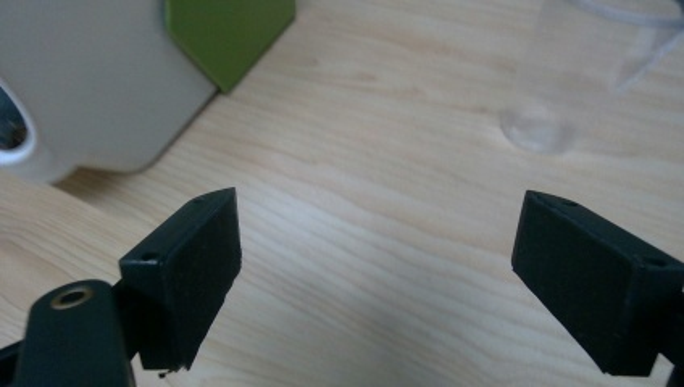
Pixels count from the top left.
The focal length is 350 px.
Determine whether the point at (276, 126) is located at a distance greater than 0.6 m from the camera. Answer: No.
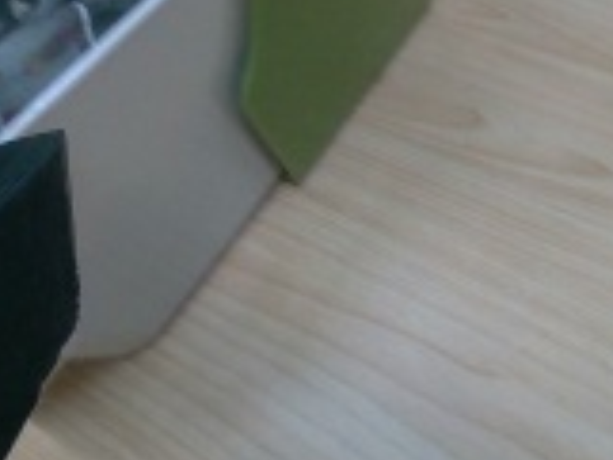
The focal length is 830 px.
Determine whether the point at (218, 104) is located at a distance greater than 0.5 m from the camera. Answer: No.
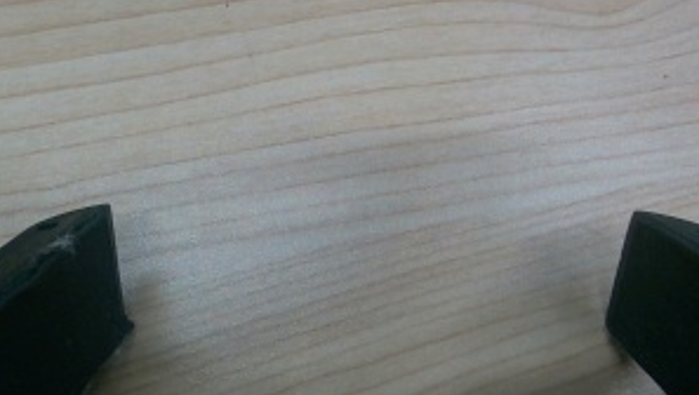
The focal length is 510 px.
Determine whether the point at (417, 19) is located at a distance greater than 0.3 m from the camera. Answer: No.
